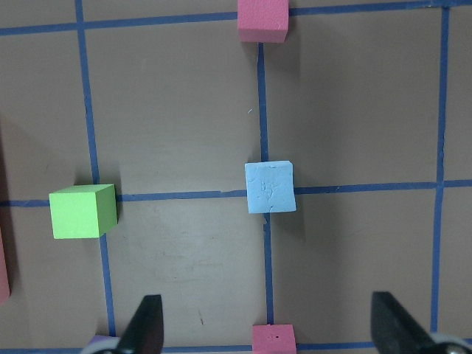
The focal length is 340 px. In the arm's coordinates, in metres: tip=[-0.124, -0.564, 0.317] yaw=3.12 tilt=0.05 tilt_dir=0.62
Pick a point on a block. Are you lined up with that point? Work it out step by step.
Block: at (82, 209)
Where the gripper would land: (257, 194)
Offset right in the picture ≈ -0.221 m
Offset up in the picture ≈ -0.017 m
Picture right, in the arm's axes = (cos(yaw), sin(yaw)) = (cos(3.12), sin(3.12)) = (-1.000, 0.022)
Picture up, in the arm's axes = (-sin(yaw), cos(yaw)) = (-0.022, -1.000)
Move = offset right × picture right + offset up × picture up = -0.221 × (-1.000, 0.022) + (-0.017) × (-0.022, -1.000) = (0.221, 0.012) m
New position = tip + move = (-0.124, -0.564) + (0.221, 0.012) = (0.097, -0.552) m
Length of the move = √(0.221² + 0.012²) = 0.221 m
Lined up (within 0.02 m)? 0.221 ≥ 0.02, so no
